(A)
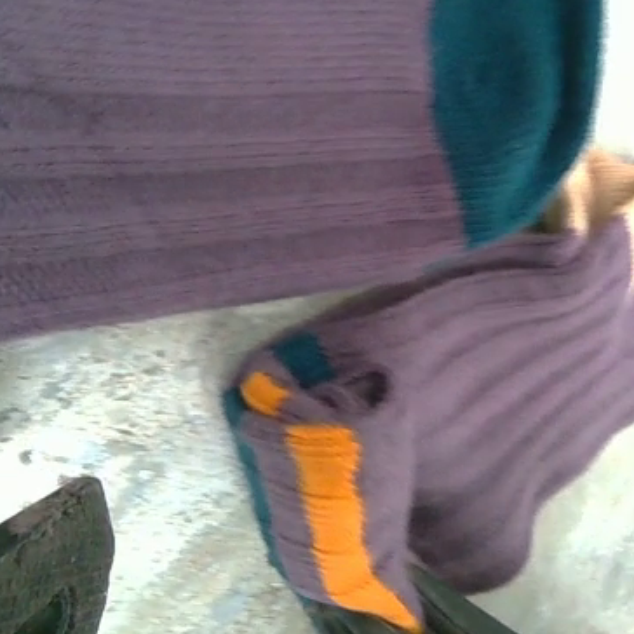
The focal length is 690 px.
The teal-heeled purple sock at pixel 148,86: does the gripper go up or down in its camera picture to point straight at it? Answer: Up.
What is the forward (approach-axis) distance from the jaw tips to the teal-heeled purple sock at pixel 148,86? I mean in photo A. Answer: 3.2 cm.
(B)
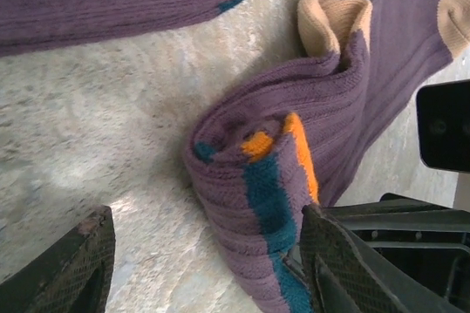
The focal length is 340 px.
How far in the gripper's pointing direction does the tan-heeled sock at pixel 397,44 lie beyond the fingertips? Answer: 14.6 cm.
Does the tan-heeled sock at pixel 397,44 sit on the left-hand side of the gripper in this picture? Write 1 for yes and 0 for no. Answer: 0
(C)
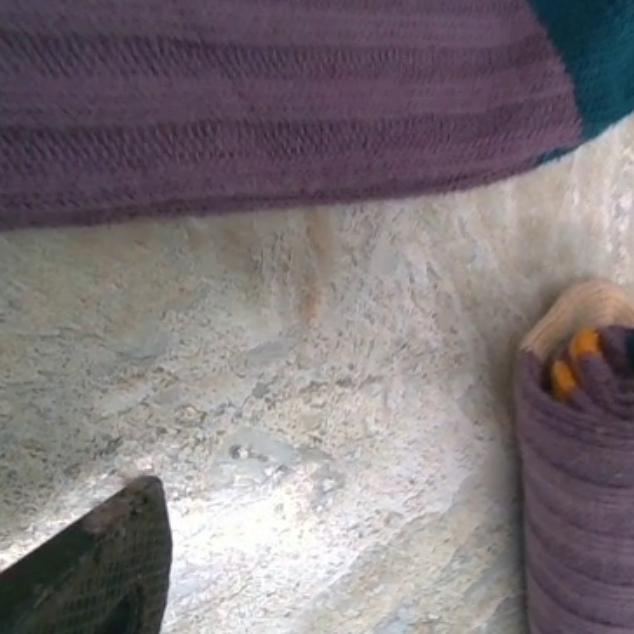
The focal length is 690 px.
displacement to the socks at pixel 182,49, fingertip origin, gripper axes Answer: 3.3 cm left, 5.8 cm up and 3.0 cm forward.
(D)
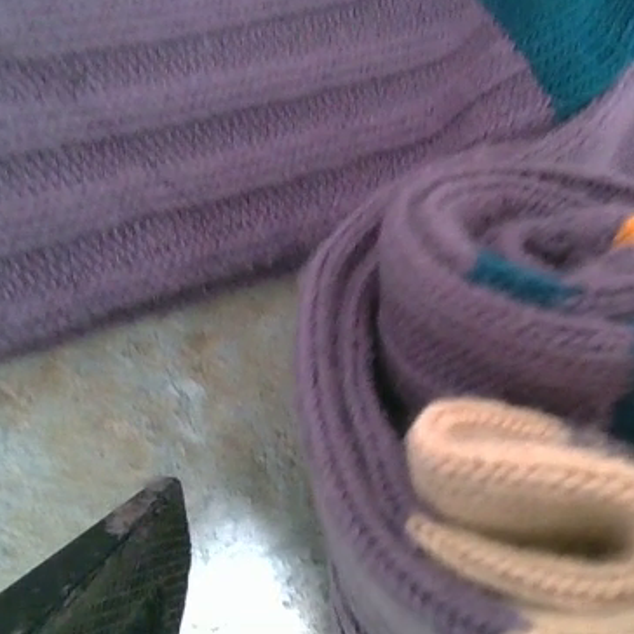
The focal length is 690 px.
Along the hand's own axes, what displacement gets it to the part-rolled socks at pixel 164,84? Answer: 3.8 cm left, 5.2 cm up and 3.5 cm forward.
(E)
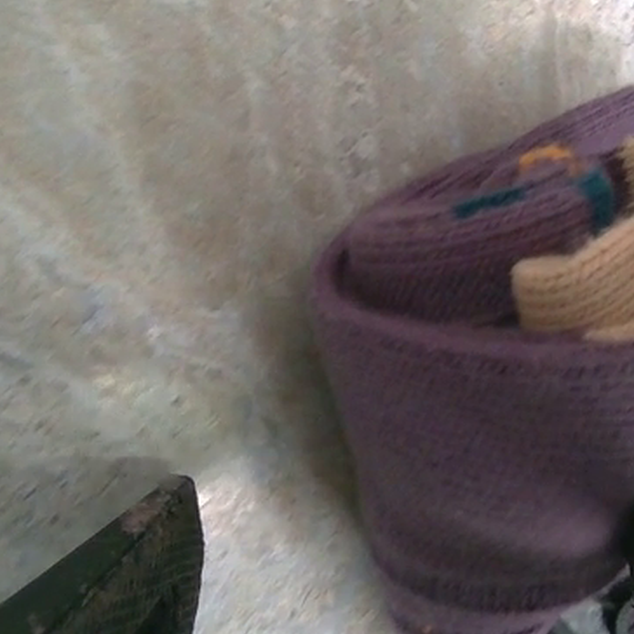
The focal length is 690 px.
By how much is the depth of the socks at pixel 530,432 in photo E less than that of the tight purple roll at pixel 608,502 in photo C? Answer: 5.8 cm.
